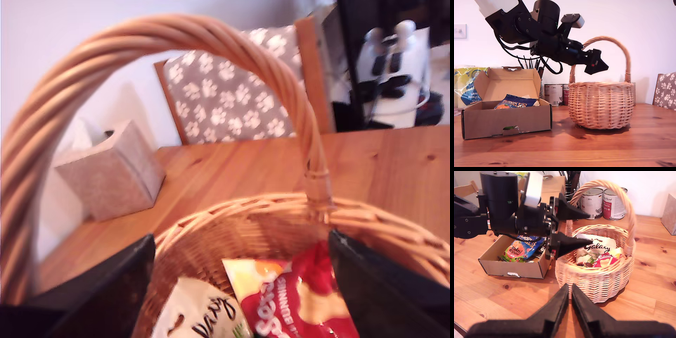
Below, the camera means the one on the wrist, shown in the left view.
Which is farther from the spot the photo was taken from, the tissue box located at column 109, row 177 or the red-white-orange candy pouch located at column 299, row 299?
1. the tissue box 2. the red-white-orange candy pouch
1
Is the tissue box located at column 109, row 177 small enough across to fit a 0.22 m opening?
1. No 2. Yes
2
